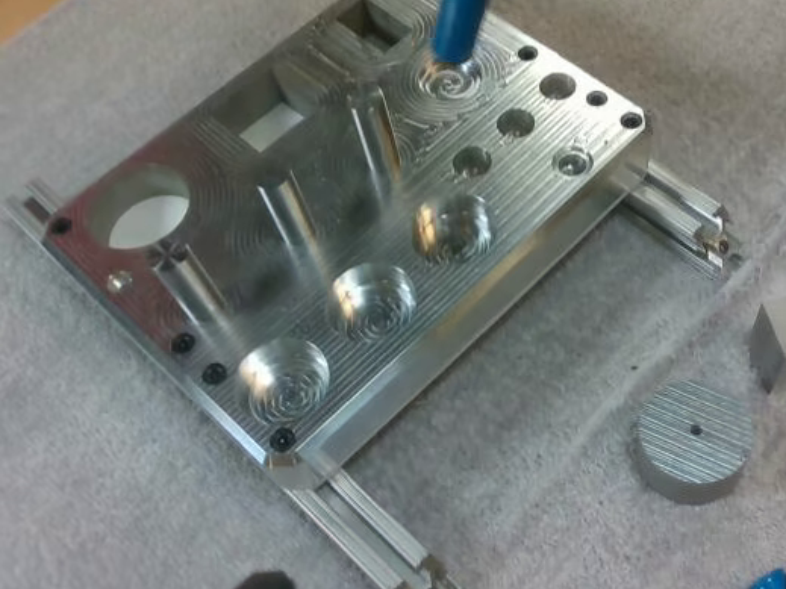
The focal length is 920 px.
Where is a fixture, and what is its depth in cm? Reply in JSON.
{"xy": [377, 268], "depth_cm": 41.8}
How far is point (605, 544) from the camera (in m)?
0.411
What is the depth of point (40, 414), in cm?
45.9
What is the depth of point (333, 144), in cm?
45.2
